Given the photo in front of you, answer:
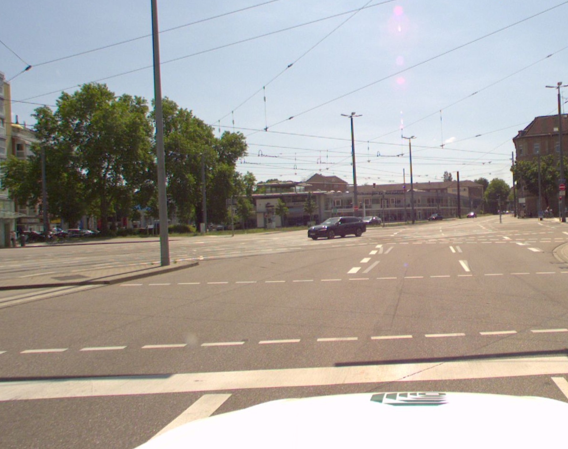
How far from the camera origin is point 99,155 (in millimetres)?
66413

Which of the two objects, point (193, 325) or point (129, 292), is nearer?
point (193, 325)

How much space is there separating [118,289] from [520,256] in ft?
40.1

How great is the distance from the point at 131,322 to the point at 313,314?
2741mm

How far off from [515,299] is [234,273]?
8474 mm

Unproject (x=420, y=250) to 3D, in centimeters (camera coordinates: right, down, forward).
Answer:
(587, 111, 1910)

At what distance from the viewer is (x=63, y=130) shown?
66279 millimetres

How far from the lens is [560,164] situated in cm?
6891

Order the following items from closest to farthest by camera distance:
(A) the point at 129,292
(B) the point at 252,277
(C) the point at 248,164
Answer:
(A) the point at 129,292 < (B) the point at 252,277 < (C) the point at 248,164

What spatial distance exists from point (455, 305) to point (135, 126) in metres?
61.3

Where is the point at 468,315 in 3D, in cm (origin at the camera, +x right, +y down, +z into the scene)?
(278, 138, 659)

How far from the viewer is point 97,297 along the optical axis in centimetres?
1084

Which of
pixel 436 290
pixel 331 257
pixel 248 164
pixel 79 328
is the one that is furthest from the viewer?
pixel 248 164

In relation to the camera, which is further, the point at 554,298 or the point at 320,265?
the point at 320,265

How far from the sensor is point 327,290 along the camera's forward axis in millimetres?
10080

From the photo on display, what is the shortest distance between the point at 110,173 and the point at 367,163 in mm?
54287

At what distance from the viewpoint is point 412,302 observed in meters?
7.96

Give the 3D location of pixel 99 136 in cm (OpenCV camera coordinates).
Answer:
(-2119, -1059, 6383)

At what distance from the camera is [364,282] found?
10881 millimetres

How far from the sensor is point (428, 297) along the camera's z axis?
8286 millimetres

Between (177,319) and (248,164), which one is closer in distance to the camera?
(177,319)

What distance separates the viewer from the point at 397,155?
3108 centimetres

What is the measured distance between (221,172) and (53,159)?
21942mm
